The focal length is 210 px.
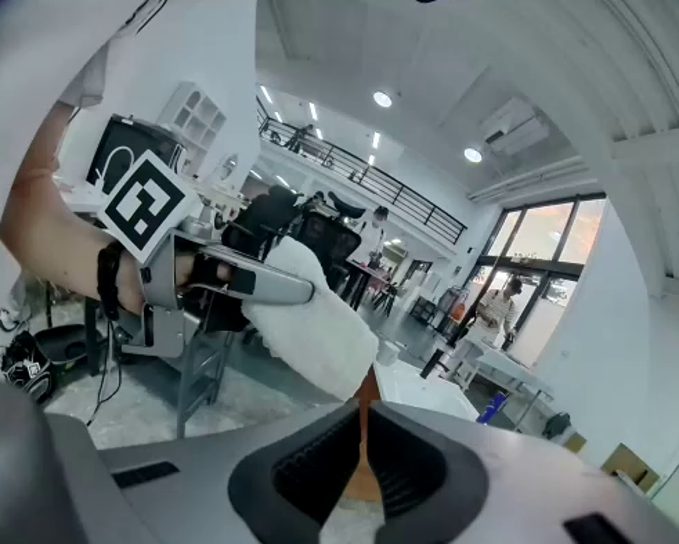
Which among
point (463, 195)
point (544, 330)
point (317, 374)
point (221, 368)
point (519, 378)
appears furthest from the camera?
point (463, 195)

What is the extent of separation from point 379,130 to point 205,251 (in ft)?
26.95

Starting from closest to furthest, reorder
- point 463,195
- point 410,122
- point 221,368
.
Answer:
point 221,368 → point 410,122 → point 463,195

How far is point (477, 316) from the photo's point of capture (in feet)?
8.44

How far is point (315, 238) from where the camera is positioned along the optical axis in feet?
6.08

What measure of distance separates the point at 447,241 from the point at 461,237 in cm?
70.7

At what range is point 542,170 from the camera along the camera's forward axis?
346.2cm

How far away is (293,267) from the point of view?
0.704 ft

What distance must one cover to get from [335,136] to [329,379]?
8567 millimetres

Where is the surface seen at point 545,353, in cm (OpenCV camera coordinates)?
(320.5, 120.0, 218.0)

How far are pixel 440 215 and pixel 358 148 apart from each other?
12.430ft

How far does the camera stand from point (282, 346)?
191mm

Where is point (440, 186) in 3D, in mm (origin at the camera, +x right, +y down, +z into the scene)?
(3578, -3212, 6876)

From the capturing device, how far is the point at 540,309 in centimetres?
294.0

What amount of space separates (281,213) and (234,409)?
1529 millimetres

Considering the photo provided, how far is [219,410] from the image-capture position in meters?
1.06

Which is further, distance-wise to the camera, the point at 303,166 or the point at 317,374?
the point at 303,166

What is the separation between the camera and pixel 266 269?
7.07 inches

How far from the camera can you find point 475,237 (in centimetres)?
612.8

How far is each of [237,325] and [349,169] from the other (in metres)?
7.79

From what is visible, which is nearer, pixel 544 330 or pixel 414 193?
pixel 544 330

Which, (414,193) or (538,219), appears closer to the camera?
(538,219)

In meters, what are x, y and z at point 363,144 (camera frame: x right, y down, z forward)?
(0.750, -4.595, 6.990)
